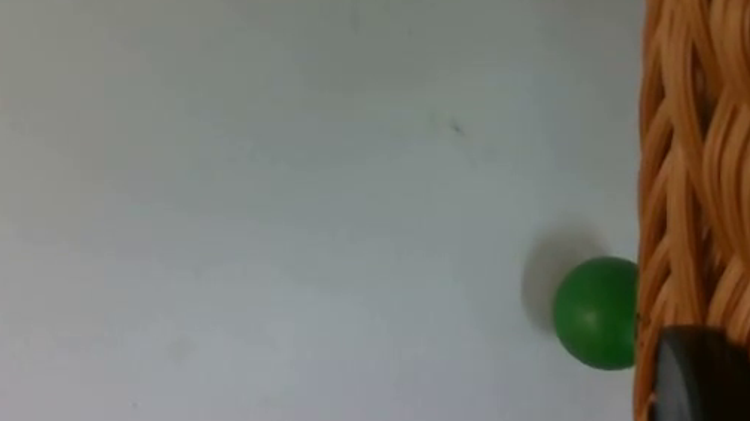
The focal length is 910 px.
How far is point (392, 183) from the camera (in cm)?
34.4
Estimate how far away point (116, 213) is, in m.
0.302
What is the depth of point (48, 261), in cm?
29.4
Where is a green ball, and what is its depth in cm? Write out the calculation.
Position in the image: (595, 299)
Opposite edges: (592, 366), (597, 259)
Apparent span = √((597 - 592)² + (366 - 259)²) = 107 px
Physical span ≈ 4.2 cm
Distance from the camera = focal length × physical span / apparent span = 910 × 4.2 / 107 = 35.7 cm
